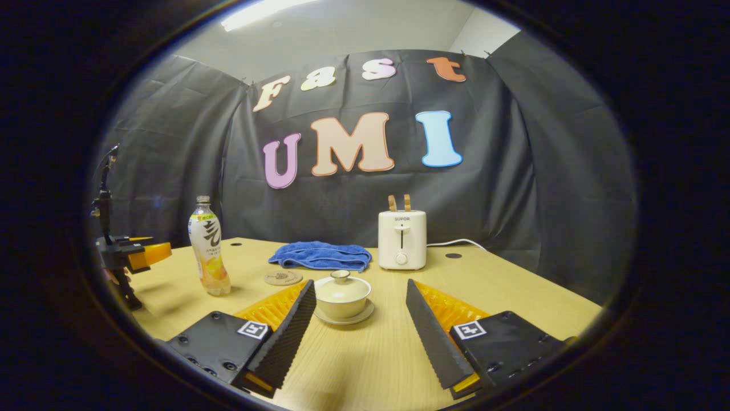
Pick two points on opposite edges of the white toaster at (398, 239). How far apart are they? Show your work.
True size ≈ 12.5 cm
Endpoints: (378, 239), (426, 240)
Size in pixels = √((426 - 378)² + (240 - 239)²) = 48 px
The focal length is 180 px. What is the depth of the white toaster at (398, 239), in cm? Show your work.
Depth = focal length · true size / size in pixels = 180 · 12.5 / 48 = 46.9 cm
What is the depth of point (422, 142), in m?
0.729
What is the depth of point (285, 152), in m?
0.846
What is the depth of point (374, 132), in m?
0.773
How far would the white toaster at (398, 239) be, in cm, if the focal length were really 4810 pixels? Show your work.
Depth = focal length · true size / size in pixels = 4810 · 12.5 / 48 = 1252.6 cm
